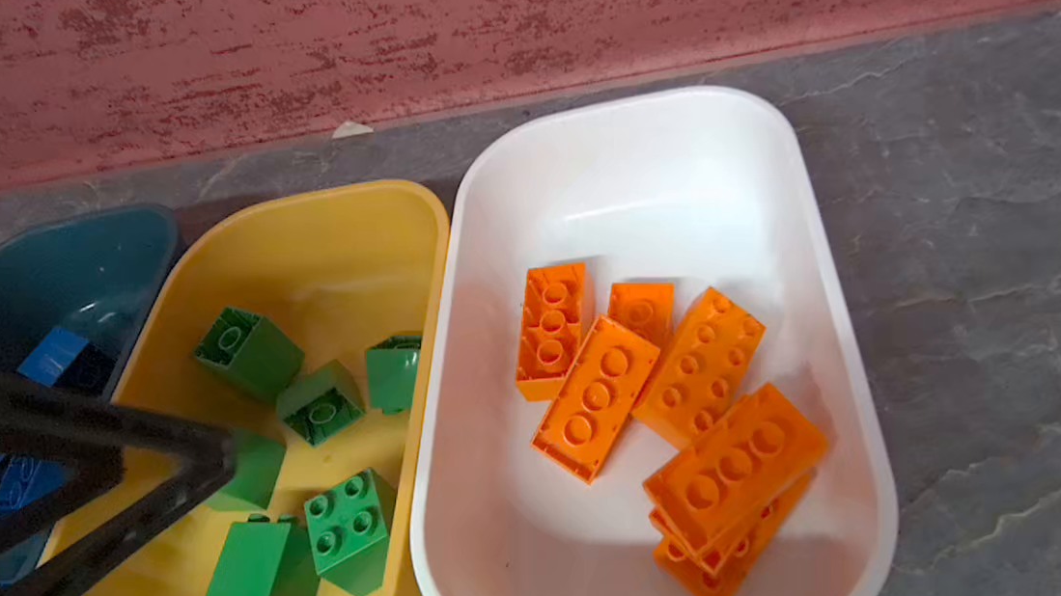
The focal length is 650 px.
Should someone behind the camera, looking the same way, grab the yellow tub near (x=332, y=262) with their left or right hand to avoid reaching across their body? left
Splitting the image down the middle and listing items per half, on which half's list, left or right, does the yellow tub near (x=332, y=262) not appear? right
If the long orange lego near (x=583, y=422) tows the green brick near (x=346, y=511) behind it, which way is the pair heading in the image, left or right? right
